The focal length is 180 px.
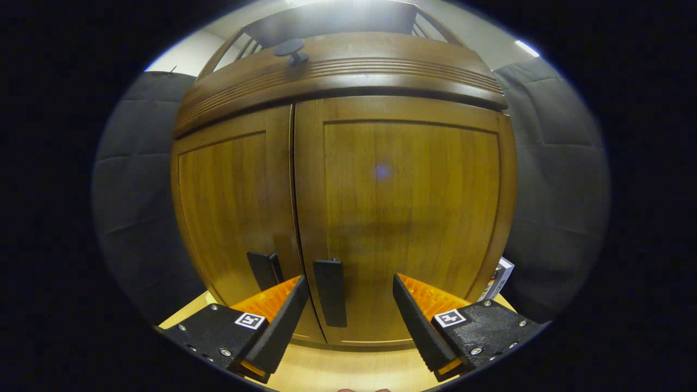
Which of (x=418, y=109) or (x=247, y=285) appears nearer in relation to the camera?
(x=418, y=109)

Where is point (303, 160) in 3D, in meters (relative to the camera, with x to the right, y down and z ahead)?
(-0.048, -0.046, 0.169)

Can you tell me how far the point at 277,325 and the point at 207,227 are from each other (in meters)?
0.230

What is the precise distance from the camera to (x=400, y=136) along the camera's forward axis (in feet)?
0.506

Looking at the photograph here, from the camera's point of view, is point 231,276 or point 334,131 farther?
point 231,276

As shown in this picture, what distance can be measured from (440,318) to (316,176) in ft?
0.551

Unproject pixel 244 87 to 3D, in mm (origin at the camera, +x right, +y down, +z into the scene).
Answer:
(-141, -172, 154)

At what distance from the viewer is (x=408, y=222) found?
17.3 cm

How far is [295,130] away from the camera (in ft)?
0.535

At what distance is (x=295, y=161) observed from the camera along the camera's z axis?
0.170 m

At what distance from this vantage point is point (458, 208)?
16.3 centimetres

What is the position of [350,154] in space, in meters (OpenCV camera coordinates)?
(0.001, -0.051, 0.163)

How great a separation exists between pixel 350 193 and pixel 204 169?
215mm

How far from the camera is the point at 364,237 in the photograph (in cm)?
18.1

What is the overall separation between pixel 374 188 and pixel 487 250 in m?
0.182

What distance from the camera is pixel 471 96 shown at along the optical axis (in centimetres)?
12.9

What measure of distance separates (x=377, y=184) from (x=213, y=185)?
0.712 ft

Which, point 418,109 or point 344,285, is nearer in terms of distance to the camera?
point 418,109

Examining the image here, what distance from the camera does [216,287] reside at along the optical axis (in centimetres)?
23.8

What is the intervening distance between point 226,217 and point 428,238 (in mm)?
257

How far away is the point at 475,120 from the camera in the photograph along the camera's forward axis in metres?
0.137
